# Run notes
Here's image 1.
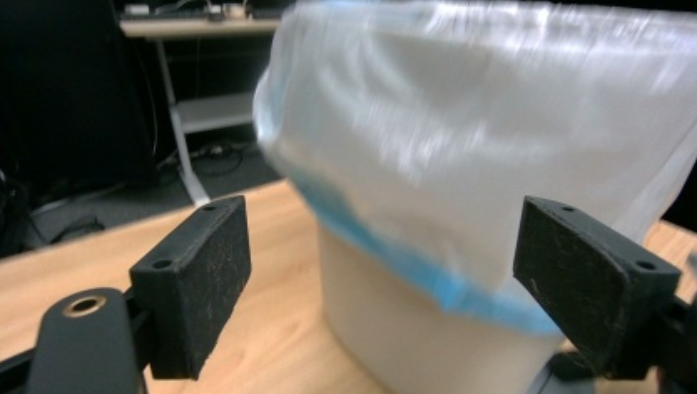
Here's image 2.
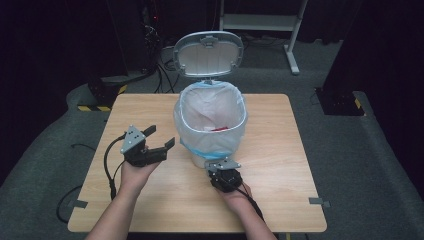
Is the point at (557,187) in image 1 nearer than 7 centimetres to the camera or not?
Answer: no
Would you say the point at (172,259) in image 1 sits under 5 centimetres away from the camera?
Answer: no
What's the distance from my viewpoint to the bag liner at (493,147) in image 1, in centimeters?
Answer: ~12.4 centimetres
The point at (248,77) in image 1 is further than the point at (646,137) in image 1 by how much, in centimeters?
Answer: ~168.9 centimetres
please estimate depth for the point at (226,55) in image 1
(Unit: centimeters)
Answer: ~167.9 centimetres
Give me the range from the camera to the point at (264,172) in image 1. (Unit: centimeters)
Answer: ~183.5 centimetres
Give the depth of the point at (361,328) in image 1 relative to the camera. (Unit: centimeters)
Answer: ~24.7 centimetres
